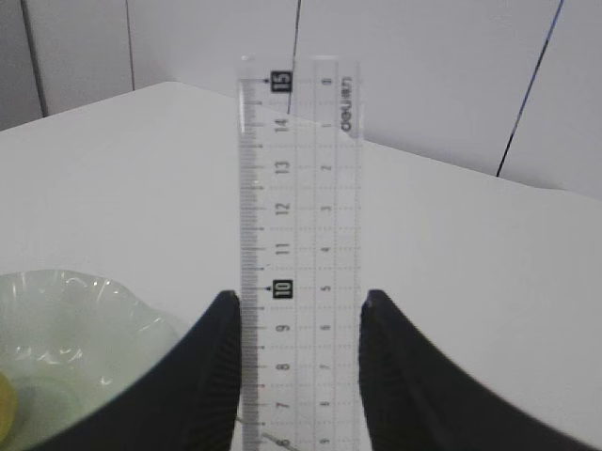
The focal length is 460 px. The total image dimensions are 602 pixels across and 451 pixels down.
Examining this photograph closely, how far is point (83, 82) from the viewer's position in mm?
1215

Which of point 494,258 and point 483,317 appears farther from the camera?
point 494,258

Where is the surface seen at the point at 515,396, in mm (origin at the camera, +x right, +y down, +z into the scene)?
(174, 154, 380)

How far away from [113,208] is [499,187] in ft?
1.816

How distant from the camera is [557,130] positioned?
0.693 meters

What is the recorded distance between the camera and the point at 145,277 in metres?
0.465

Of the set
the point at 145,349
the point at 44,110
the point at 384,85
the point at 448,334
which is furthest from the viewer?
the point at 44,110

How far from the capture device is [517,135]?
724 millimetres

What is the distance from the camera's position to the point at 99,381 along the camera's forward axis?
13.77 inches

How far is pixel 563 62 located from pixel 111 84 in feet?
3.248

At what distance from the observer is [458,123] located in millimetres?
761

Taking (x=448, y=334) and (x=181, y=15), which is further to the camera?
(x=181, y=15)

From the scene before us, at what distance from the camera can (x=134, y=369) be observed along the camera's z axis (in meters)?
0.336

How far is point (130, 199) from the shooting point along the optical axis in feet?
1.924

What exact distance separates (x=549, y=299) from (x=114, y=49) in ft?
3.432

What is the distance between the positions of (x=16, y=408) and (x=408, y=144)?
678 mm

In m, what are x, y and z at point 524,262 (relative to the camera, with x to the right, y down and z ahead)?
(0.259, 0.064, 0.544)
